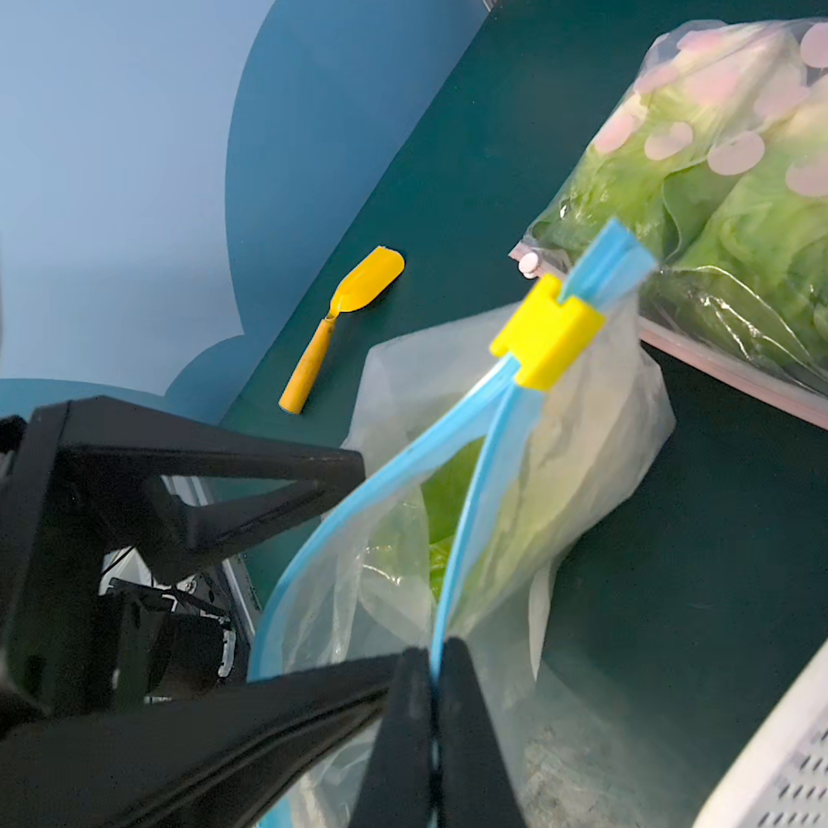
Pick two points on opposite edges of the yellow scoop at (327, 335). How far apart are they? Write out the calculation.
Physical span ≈ 20.5 cm
Edge pixels: (279, 404), (390, 249)
Span in pixels = √((390 - 279)² + (404 - 249)²) = 191 px
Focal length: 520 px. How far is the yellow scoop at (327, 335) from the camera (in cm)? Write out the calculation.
Distance from the camera = focal length × physical span / span in pixels = 520 × 20.5 / 191 = 55.8 cm
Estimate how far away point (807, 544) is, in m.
0.255
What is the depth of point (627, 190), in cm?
30.5
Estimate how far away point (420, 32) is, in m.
0.713
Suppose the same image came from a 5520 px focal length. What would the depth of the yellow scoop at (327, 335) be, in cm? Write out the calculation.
Distance from the camera = focal length × physical span / span in pixels = 5520 × 20.5 / 191 = 592.5 cm
